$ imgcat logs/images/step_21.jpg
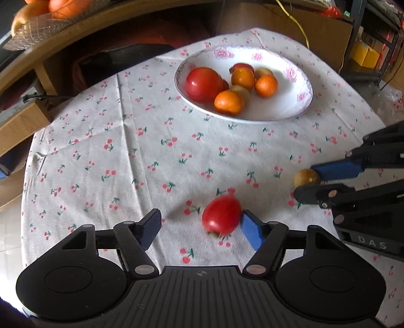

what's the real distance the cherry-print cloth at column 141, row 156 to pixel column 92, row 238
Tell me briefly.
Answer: It comes to 13.9 centimetres.
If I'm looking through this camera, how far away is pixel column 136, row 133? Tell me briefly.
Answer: The depth is 22.3 centimetres.
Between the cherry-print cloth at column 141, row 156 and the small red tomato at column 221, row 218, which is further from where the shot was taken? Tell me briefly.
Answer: Farther: the cherry-print cloth
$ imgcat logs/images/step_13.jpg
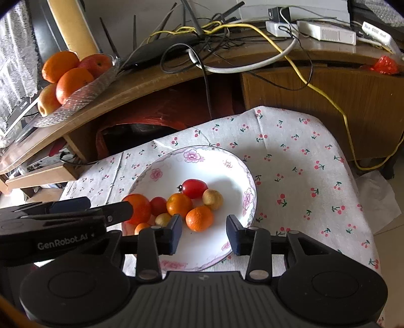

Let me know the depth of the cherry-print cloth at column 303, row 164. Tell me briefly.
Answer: The camera is 24.4 centimetres from the cherry-print cloth at column 303, row 164.
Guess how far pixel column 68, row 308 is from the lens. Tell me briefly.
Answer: It's roughly 3.2 centimetres from the lens.
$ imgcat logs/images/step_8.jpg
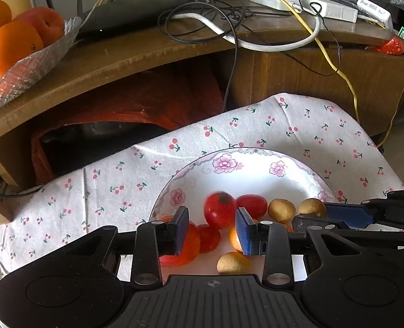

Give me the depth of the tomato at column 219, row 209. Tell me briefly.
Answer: The depth is 20.5 centimetres.
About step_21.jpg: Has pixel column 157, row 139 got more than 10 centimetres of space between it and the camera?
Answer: yes
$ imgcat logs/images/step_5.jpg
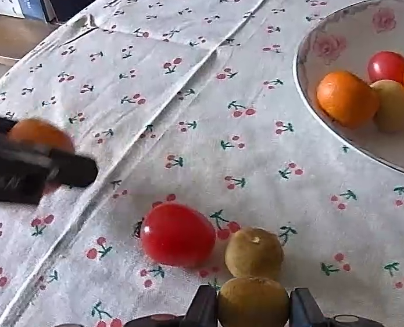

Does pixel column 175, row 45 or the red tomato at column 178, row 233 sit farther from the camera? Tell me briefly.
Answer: Farther: pixel column 175, row 45
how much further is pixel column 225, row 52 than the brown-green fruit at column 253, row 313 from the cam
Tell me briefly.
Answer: Pixel column 225, row 52 is farther by 19.3 centimetres.
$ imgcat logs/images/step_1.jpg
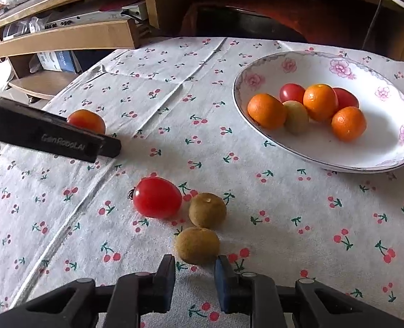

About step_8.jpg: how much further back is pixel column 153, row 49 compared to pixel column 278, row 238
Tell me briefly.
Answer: My estimate is 12.5 centimetres.
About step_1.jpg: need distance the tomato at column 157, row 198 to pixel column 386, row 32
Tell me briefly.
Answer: roughly 53.9 centimetres
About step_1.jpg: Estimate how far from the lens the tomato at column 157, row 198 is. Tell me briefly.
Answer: About 18.1 centimetres from the camera.
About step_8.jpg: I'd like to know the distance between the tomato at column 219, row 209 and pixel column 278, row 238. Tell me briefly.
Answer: 11.8 centimetres or so.
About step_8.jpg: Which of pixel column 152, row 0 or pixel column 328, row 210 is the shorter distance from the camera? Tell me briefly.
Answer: Pixel column 328, row 210, it seems.
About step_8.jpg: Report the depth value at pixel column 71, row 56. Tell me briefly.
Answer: Maybe 23.7 centimetres.
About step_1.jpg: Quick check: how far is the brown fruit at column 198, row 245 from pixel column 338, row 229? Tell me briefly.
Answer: I get 10.7 centimetres.
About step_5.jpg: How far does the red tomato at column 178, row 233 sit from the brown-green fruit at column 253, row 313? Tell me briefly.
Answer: roughly 7.1 centimetres
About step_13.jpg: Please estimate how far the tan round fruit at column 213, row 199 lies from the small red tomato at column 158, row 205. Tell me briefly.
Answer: Just about 7.4 centimetres.
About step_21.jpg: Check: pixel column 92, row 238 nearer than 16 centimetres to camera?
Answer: yes
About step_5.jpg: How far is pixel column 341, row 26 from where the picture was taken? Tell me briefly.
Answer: Somewhere near 27.7 centimetres.
